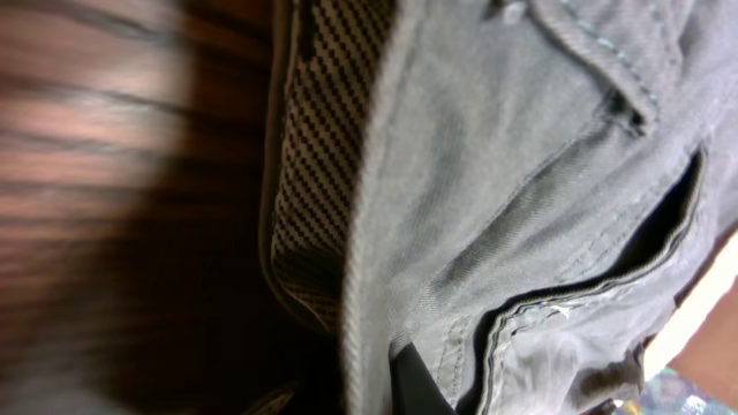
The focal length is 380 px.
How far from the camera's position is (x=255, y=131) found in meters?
0.06

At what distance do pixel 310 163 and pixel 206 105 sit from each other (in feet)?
0.06

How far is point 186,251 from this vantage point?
6.4cm

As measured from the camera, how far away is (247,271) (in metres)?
0.07

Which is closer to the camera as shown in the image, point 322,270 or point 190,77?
point 190,77

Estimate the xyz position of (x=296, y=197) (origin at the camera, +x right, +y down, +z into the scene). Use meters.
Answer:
(-0.013, -0.002, 0.069)

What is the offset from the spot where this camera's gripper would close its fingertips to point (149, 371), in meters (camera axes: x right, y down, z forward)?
(-0.040, -0.003, -0.026)

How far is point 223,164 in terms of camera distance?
62 millimetres

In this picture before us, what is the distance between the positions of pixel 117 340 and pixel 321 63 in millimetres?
58

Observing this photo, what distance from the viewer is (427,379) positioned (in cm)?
6.5

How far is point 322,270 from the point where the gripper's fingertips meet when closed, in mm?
30

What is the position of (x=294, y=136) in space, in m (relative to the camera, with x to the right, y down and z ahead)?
(-0.013, -0.012, 0.065)

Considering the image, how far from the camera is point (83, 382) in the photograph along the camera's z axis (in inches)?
2.47

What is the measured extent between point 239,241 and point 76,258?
0.02 m

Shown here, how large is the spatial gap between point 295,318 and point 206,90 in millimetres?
53

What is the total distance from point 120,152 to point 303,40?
0.105 feet

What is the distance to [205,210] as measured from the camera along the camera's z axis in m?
0.06

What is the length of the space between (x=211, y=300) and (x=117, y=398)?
0.078 feet

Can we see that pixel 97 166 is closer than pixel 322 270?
Yes

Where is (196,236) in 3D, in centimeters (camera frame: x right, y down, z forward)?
(-3.0, 0.5, 6.4)

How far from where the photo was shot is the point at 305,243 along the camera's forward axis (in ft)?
0.24

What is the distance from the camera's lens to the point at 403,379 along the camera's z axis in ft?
0.21
